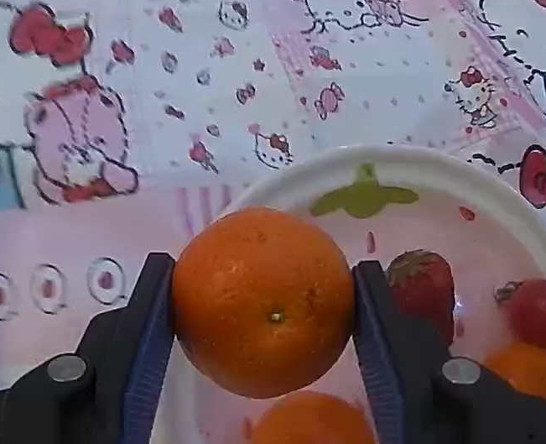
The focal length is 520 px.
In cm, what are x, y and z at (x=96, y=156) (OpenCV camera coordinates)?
(-7.1, -2.5, 19.7)

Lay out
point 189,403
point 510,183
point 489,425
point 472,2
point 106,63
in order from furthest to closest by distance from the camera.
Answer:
1. point 472,2
2. point 510,183
3. point 106,63
4. point 189,403
5. point 489,425

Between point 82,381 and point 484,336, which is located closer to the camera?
point 82,381

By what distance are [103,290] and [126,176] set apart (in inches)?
1.81

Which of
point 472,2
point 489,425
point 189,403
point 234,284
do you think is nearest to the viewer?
point 489,425

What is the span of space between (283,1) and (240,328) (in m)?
0.217

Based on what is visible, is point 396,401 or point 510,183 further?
point 510,183

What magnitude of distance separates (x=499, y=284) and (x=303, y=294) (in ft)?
0.536

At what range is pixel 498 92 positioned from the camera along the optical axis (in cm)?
24.8

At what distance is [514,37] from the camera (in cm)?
28.2

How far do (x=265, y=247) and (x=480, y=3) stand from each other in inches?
10.48

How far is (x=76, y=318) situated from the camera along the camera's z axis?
184 millimetres

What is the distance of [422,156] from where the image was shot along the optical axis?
226mm

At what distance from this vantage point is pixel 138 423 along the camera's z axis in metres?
0.079

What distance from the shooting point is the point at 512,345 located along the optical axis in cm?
20.2

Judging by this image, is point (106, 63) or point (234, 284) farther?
point (106, 63)

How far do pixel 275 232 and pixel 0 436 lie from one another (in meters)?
0.069

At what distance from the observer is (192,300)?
0.106 metres

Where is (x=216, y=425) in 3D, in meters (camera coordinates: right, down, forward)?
(-0.020, 0.076, 0.182)

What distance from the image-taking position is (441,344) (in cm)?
9.0

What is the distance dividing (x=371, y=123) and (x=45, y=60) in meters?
0.157

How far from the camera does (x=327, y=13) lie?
0.267 meters

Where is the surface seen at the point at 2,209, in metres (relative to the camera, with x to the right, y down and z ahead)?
(-0.106, -0.002, 0.184)
